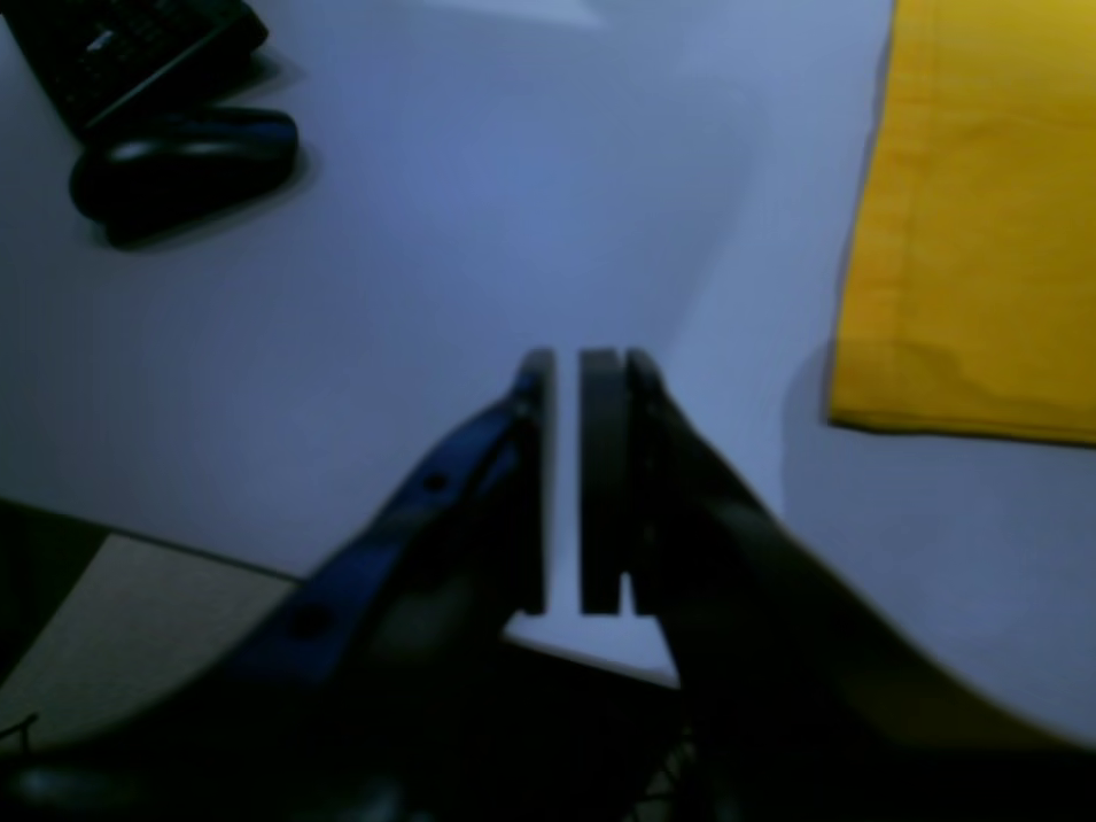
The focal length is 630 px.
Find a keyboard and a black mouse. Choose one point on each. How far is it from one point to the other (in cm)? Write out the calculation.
Keyboard: pixel (130, 45), depth: about 39.1 cm
Black mouse: pixel (180, 165), depth: about 30.7 cm
Gap across the image: about 14.3 cm
Depth gap = 39.1 - 30.7 = 8.4 cm
Total distance = sqrt(gap across the image^2 + depth gap^2) = sqrt(14.3^2 + 8.4^2) = 16.6 cm
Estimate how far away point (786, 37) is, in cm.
33.8
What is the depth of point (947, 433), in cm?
18.8
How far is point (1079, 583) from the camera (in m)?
0.158
